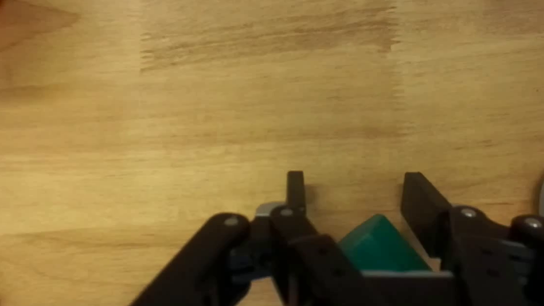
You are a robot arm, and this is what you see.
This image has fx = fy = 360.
[INFO] closest to lens, the spot at pixel (x=203, y=298) or the spot at pixel (x=258, y=122): the spot at pixel (x=203, y=298)
[INFO] the spot at pixel (x=145, y=135) depth: 187 mm
[INFO] depth to the spot at pixel (x=498, y=44): 177 mm
